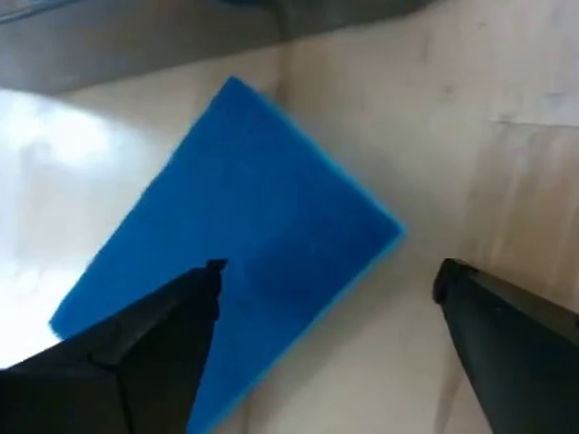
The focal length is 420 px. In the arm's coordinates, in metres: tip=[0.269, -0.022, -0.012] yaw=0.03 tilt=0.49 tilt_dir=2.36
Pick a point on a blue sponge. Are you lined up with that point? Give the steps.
Blue sponge: at (253, 239)
Where the gripper would land: (334, 279)
Offset right in the picture ≈ -0.018 m
Offset up in the picture ≈ 0.011 m
Picture right, in the arm's axes = (cos(yaw), sin(yaw)) = (cos(0.03), sin(0.03)) = (1.000, 0.030)
Picture up, in the arm's axes = (-sin(yaw), cos(yaw)) = (-0.030, 1.000)
Move = offset right × picture right + offset up × picture up = -0.018 × (1.000, 0.030) + 0.011 × (-0.030, 1.000) = (-0.018, 0.010) m
Goal = tip + move = (0.269, -0.022) + (-0.018, 0.010) = (0.251, -0.012) m
Length of the move = √((-0.018)² + 0.010²) = 0.021 m
Lined up (within 0.02 m)? 0.021 ≥ 0.02, so no
